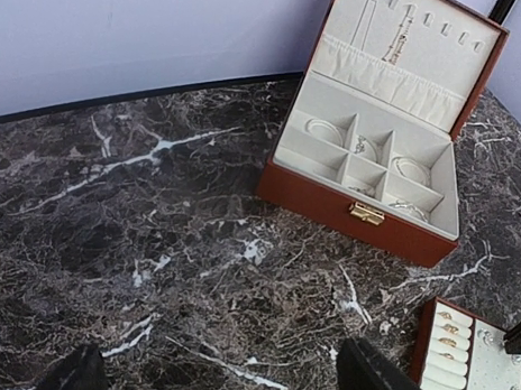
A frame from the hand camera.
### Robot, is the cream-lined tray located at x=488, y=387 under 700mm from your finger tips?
Yes.

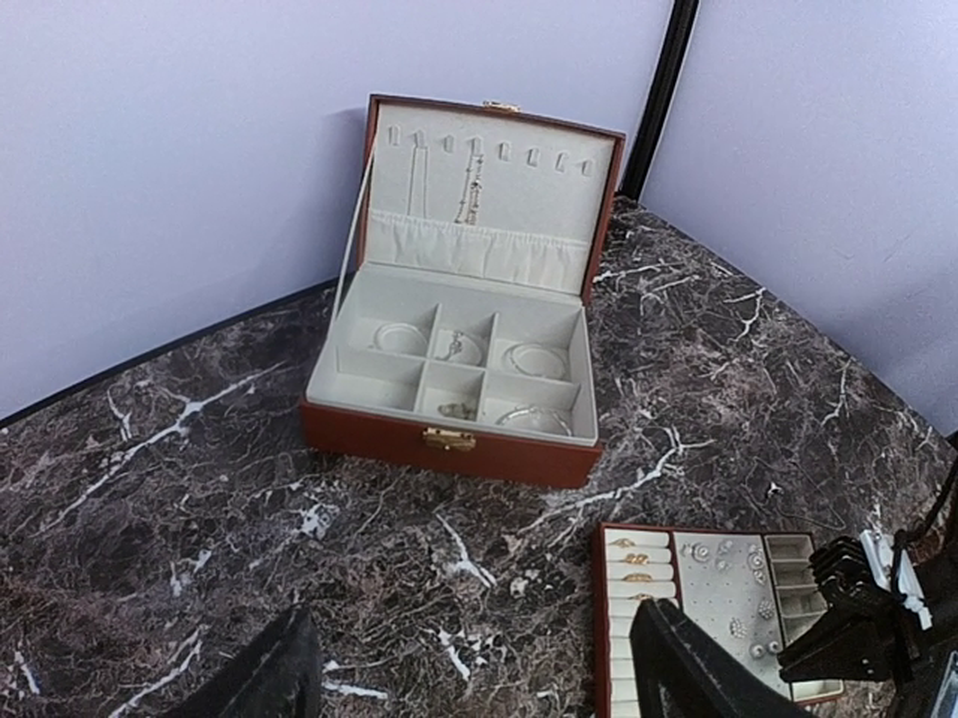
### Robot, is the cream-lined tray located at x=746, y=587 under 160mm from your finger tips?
No.

